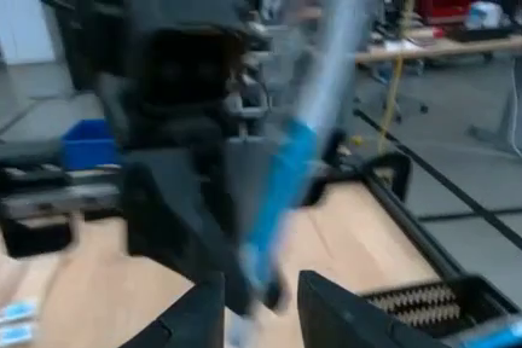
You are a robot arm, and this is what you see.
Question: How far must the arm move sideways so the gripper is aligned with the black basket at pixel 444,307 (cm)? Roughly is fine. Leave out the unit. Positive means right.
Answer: +22

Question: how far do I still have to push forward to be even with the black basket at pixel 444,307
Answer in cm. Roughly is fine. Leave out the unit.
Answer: 25

